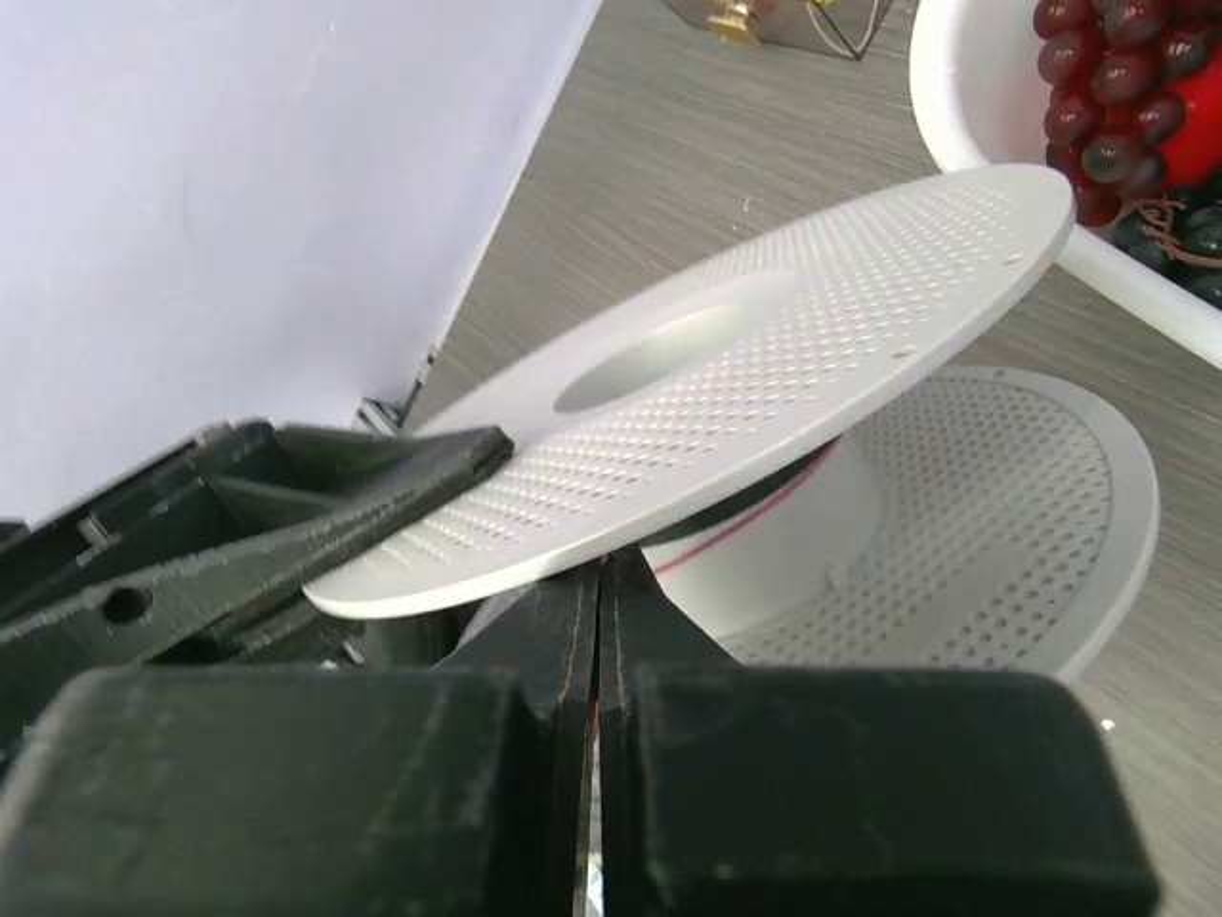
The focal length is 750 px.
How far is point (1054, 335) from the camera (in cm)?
37.9
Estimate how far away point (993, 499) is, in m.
0.169
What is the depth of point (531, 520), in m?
0.125
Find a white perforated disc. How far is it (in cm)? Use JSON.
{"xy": [711, 381], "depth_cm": 14.2}
